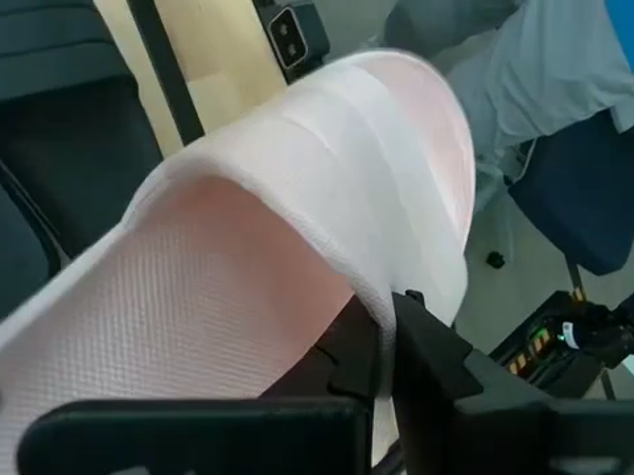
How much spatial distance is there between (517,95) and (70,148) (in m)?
0.60

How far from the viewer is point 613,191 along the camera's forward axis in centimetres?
117.8

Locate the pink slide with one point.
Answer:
(318, 198)

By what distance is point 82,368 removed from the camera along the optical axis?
0.10 metres

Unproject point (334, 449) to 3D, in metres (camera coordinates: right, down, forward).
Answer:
(0.002, 0.019, 0.039)

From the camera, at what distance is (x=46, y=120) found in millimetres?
255

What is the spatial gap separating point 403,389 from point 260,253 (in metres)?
0.07

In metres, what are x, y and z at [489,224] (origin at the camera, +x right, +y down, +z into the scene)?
(0.702, -0.051, 1.694)

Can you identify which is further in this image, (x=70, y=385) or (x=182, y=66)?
(x=182, y=66)

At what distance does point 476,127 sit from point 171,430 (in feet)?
2.47

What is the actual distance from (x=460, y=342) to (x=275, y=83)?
0.38m

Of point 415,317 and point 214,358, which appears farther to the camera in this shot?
point 214,358

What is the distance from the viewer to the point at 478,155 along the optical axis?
0.76 metres

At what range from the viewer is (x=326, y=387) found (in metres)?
0.06

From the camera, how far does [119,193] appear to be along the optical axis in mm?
279

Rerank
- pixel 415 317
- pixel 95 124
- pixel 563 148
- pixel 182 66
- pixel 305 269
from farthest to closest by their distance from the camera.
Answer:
pixel 563 148 > pixel 182 66 > pixel 95 124 > pixel 305 269 > pixel 415 317

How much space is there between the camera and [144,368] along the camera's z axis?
0.11 metres

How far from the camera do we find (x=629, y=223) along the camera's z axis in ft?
3.98
